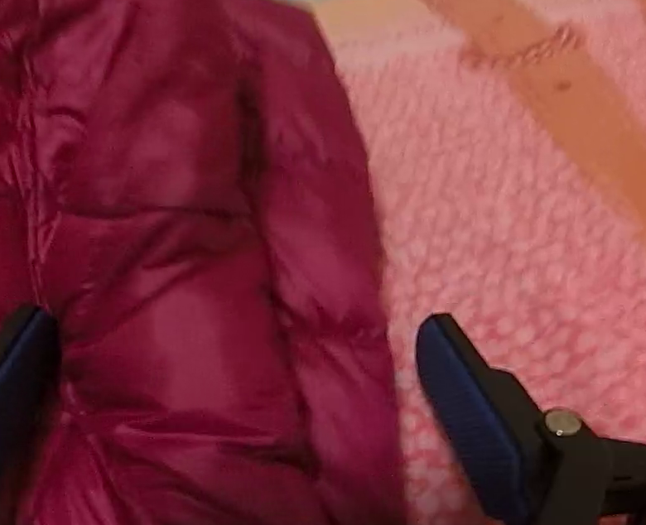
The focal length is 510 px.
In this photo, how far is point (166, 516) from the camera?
83mm

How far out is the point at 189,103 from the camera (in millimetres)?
108

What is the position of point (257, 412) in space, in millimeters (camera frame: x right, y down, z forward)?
(-12, 29, 94)

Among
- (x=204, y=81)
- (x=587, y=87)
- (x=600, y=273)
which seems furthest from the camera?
(x=587, y=87)

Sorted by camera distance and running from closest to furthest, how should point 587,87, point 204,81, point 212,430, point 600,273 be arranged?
point 212,430 → point 204,81 → point 600,273 → point 587,87

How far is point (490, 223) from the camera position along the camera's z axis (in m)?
0.149

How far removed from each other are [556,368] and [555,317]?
15 mm

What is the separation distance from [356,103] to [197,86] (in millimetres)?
87

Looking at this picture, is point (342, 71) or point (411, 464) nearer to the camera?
point (411, 464)

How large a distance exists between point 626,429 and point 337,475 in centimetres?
7.6

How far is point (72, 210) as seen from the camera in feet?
0.344

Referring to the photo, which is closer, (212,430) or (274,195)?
(212,430)

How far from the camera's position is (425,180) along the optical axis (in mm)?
161

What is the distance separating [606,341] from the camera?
125mm

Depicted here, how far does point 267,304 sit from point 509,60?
0.510 ft

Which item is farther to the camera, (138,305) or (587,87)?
(587,87)

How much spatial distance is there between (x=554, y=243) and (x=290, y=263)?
0.268 ft

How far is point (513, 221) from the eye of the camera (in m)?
0.149

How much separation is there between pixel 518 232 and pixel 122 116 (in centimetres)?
11.6

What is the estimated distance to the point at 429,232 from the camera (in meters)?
0.149

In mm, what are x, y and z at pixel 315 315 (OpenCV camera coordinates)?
(-1, 12, 117)

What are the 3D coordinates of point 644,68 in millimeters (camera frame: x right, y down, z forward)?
(151, -78, 185)

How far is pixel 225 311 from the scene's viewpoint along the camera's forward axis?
0.329 feet
